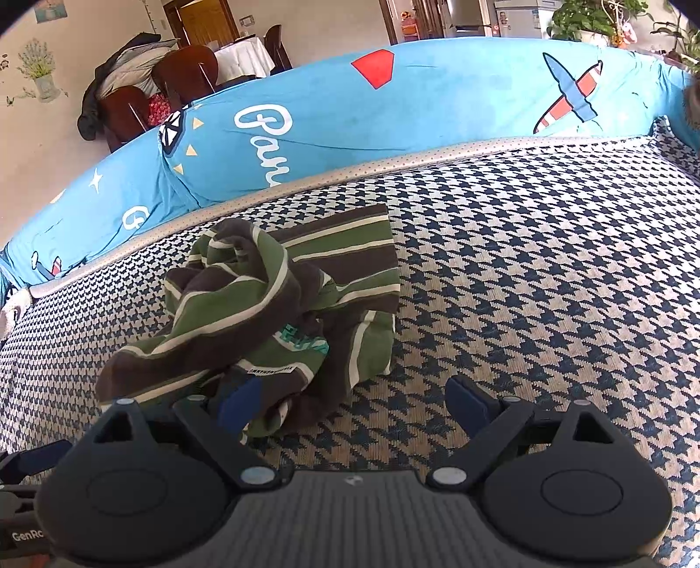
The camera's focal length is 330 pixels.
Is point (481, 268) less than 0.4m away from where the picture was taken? yes
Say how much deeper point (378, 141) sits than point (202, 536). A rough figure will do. about 0.37m
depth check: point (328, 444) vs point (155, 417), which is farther point (328, 444)
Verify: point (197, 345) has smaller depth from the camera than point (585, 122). yes
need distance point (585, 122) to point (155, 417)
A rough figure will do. about 0.60m
